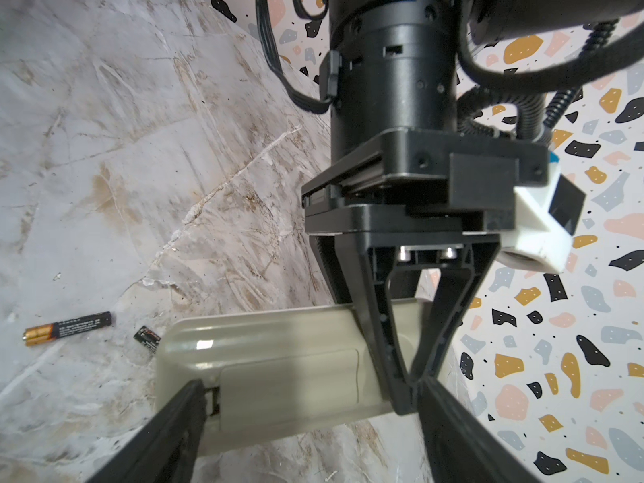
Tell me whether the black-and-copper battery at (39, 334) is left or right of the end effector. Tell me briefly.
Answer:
Aligning the TCP with the black-and-copper battery at (39, 334) requires a shift to the left.
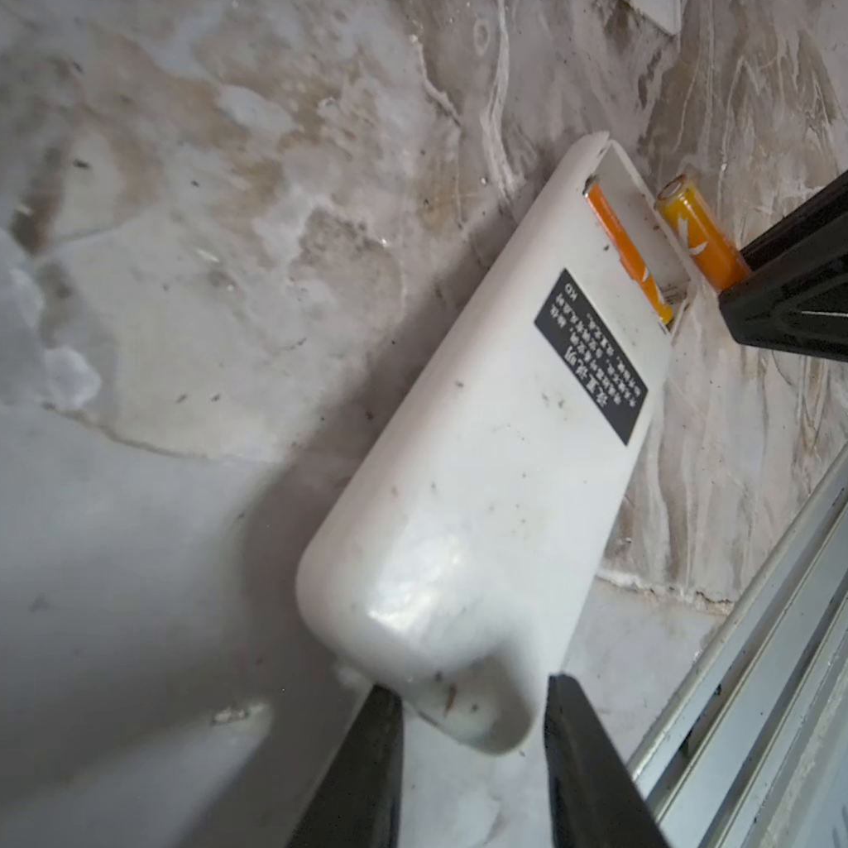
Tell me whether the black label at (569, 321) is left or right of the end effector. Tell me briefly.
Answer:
Aligning the TCP with the black label at (569, 321) requires a shift to the right.
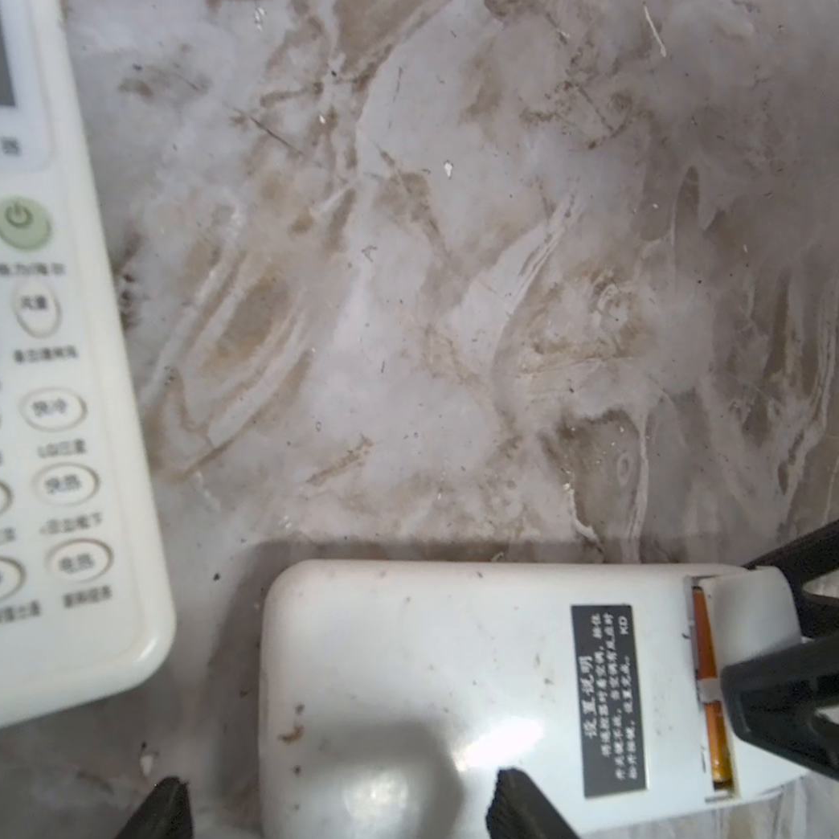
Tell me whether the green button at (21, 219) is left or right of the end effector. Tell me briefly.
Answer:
Aligning the TCP with the green button at (21, 219) requires a shift to the left.
